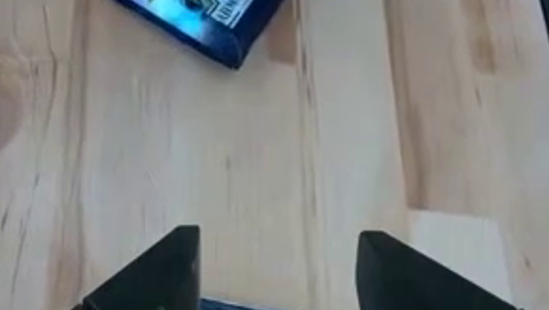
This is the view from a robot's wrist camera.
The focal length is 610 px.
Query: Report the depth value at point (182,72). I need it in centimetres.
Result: 22.4 cm
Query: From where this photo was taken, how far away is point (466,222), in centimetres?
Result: 24.7 cm
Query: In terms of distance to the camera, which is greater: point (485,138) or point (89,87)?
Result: Point (485,138)
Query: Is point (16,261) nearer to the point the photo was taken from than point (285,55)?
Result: Yes
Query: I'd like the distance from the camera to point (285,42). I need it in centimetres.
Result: 24.6 cm
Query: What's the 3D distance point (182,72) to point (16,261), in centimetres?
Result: 8.8 cm
